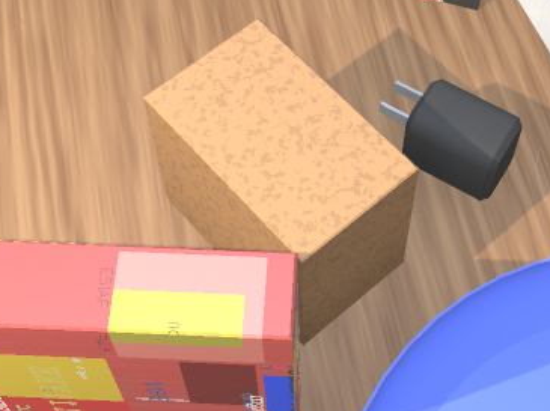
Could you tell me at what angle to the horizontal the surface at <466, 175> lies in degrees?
90 deg
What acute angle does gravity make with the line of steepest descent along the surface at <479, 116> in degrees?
89 deg
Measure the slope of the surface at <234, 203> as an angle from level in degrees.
89 deg
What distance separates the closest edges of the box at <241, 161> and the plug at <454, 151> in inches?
1.2 inches
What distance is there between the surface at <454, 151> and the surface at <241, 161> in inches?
4.0 inches
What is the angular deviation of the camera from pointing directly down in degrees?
28 deg
